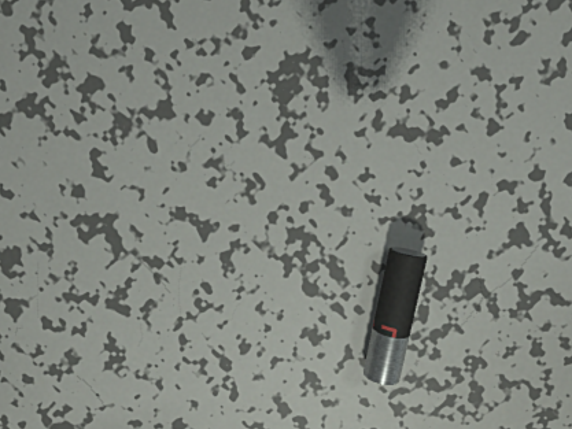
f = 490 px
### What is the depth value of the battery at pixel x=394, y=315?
About 17.0cm

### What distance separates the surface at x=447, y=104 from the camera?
About 17.4cm

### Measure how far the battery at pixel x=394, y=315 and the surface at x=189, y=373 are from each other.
About 8.6cm

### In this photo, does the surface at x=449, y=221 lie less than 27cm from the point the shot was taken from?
Yes

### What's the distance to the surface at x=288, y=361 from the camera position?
About 19.2cm

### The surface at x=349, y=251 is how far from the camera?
About 18.4cm

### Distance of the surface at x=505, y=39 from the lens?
About 16.9cm

